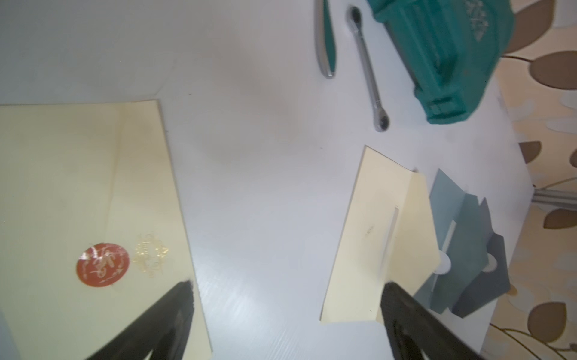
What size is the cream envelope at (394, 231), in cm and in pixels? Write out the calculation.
True size ≈ 21.9 cm
Edges: (372, 320), (410, 171)
Size in pixels = √((410 - 372)² + (320 - 171)²) = 154 px
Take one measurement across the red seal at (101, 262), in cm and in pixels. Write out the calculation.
True size ≈ 3.2 cm
Edges: (96, 244), (109, 284)
Size in pixels = √((109 - 96)² + (284 - 244)²) = 42 px
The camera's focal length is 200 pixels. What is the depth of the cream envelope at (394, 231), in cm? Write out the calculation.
Depth = focal length × true size / size in pixels = 200 × 21.9 / 154 = 28.4 cm
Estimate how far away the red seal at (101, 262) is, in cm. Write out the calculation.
Depth = focal length × true size / size in pixels = 200 × 3.2 / 42 = 15.2 cm
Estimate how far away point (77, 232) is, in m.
0.15
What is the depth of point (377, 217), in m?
0.28
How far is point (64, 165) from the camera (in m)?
0.14
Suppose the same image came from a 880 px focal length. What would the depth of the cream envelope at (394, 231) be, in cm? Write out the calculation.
Depth = focal length × true size / size in pixels = 880 × 21.9 / 154 = 125.1 cm
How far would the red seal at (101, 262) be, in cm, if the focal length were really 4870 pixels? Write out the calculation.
Depth = focal length × true size / size in pixels = 4870 × 3.2 / 42 = 371.0 cm
